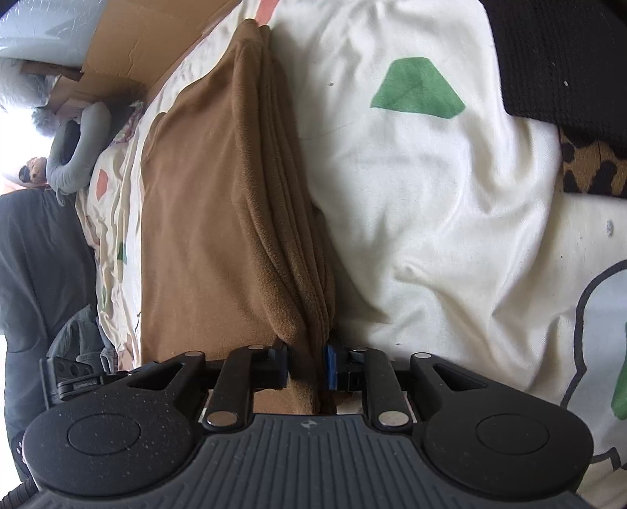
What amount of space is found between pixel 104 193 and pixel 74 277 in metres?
0.328

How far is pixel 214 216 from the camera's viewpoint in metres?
0.207

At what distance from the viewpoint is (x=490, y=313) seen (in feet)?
0.338

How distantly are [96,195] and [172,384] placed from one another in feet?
2.453

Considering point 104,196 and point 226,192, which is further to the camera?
point 104,196

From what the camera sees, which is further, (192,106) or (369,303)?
(192,106)

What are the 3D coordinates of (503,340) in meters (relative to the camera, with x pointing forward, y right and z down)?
(0.096, 0.077, 0.030)

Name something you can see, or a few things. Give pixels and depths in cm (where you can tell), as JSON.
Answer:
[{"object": "black knit", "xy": [560, 51]}, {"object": "cream cover", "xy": [423, 188], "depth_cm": 12.9}, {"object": "folded brown garment", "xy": [219, 203], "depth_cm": 20.6}]

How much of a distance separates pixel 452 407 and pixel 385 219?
0.102 m

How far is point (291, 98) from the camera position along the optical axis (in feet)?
0.637

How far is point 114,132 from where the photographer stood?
0.581m

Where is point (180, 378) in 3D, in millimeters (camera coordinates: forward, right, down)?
(74, -37, 32)

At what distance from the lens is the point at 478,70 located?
4.18 inches

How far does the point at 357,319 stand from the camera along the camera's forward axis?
148 mm

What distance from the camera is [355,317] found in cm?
14.9

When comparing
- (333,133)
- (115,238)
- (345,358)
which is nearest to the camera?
(345,358)

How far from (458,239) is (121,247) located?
0.613 metres

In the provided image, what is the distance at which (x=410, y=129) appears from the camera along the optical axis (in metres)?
0.135
